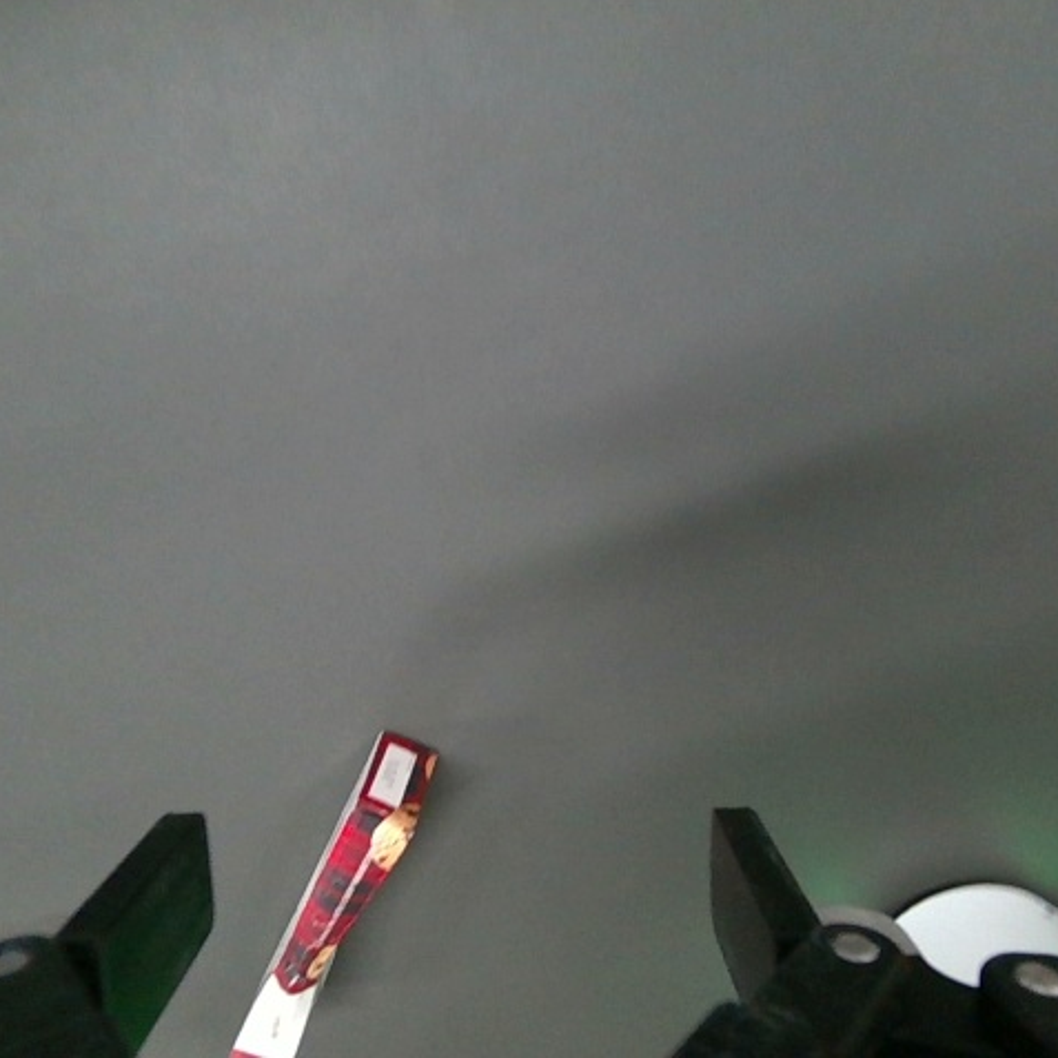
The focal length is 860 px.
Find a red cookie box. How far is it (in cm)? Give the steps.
Position in the image: (349, 888)
Edges: (304, 889), (360, 916)
Span in pixels = sqrt((360 - 304)^2 + (916 - 889)^2) = 62 px
Real span: about 3.8 cm
Distance from the camera = focal length * real span / span in pixels = 860 * 3.8 / 62 = 52.7 cm
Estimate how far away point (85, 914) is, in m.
0.12
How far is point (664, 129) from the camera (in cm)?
45.0
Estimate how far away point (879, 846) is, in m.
0.61
